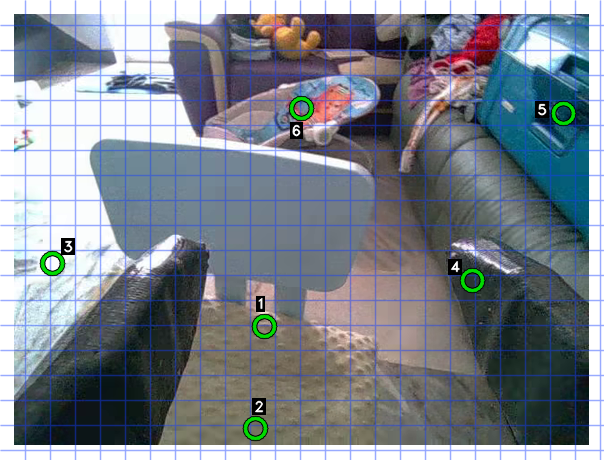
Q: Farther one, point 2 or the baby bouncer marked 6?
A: baby bouncer marked 6
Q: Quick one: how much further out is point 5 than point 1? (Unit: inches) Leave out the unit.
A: 6.2
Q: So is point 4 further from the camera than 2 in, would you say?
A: yes
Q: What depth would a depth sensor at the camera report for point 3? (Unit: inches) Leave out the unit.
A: 45.5
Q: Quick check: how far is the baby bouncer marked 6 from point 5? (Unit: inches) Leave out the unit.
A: 39.8
